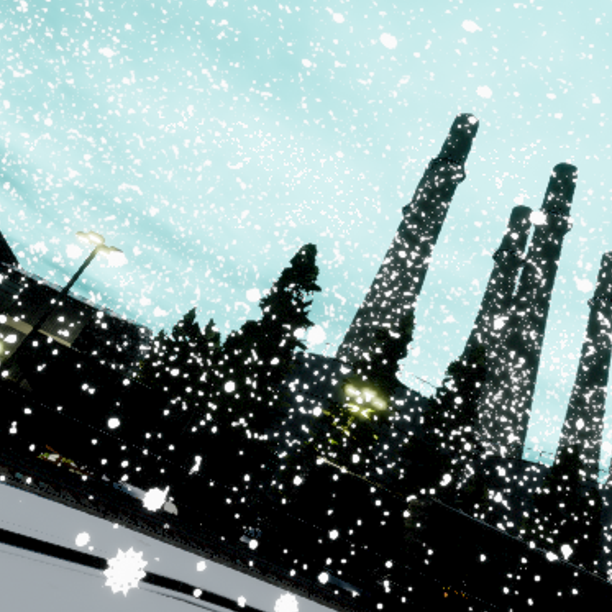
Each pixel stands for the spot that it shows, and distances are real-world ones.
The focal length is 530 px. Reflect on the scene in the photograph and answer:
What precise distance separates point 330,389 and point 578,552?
21.0 metres

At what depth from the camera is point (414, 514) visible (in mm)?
24978

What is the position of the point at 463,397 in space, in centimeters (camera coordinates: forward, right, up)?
(3516, 1088, -619)

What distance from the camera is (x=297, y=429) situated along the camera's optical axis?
4001 cm

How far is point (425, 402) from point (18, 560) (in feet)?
109

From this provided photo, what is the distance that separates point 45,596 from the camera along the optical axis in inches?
349

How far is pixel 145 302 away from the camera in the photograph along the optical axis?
39.1 feet

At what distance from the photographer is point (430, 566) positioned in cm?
2258

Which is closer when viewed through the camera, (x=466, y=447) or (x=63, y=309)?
(x=466, y=447)

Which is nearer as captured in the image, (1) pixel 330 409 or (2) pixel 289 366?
(1) pixel 330 409

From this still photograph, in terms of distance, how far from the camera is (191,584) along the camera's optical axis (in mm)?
12975

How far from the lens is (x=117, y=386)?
2387 centimetres

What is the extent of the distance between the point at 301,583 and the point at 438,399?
15182mm

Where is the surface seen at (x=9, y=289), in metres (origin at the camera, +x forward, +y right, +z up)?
(32.18, -16.19, 1.10)

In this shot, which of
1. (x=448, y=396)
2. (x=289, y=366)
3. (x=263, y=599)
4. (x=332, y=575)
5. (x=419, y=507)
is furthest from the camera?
(x=289, y=366)

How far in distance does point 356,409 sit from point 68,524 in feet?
70.1

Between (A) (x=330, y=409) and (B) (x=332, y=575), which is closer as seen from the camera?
(B) (x=332, y=575)

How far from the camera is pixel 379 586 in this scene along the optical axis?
23.0 meters

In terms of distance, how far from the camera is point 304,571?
26.1 m

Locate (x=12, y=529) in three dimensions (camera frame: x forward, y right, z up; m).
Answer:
(10.62, -5.01, -3.85)

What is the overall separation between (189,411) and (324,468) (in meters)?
7.14

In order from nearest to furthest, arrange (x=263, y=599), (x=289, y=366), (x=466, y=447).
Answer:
(x=466, y=447), (x=263, y=599), (x=289, y=366)

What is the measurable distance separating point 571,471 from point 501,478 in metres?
8.98
